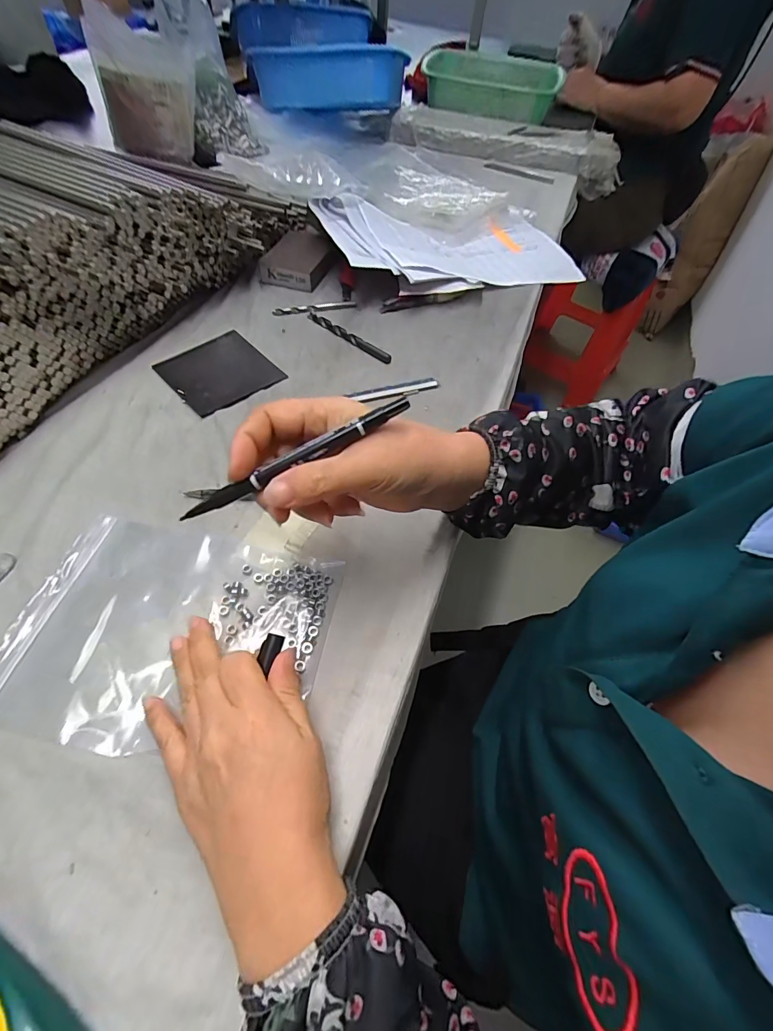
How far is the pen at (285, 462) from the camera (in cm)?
21.7
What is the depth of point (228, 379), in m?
0.431
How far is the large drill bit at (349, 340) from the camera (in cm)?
47.4
